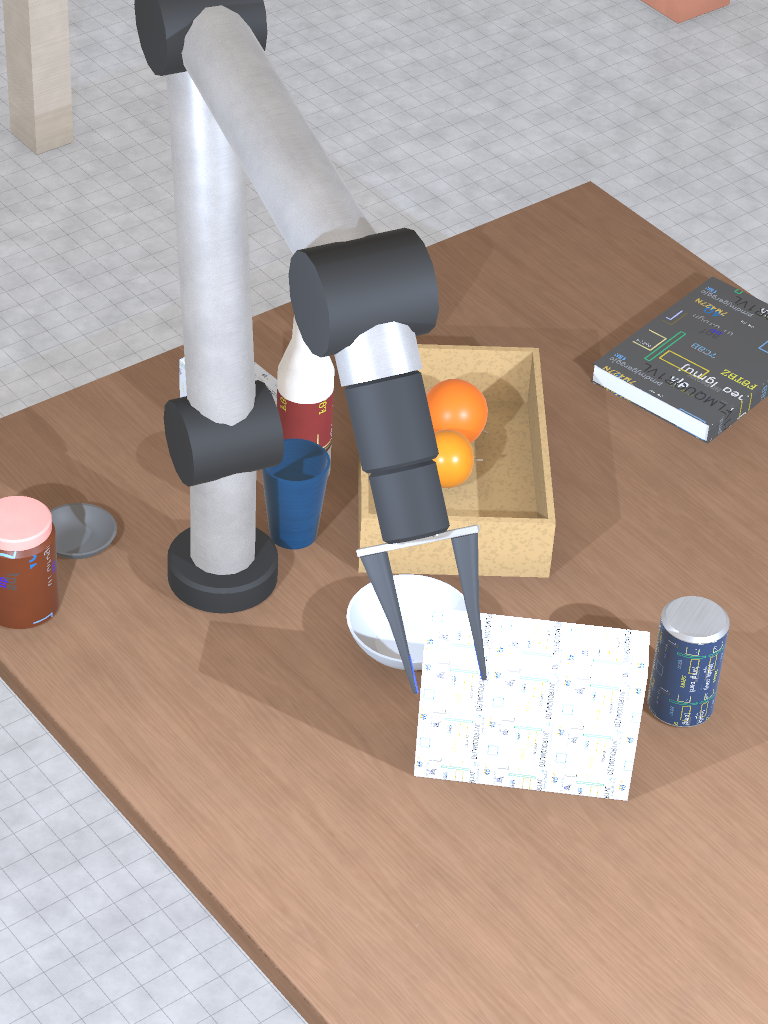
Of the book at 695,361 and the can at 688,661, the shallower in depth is the can.
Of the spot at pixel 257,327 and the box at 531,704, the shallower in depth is the box at 531,704.
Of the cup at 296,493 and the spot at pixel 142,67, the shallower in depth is the cup at 296,493.
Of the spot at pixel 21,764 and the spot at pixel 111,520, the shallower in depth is the spot at pixel 111,520.
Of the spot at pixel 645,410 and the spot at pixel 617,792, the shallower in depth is the spot at pixel 617,792.
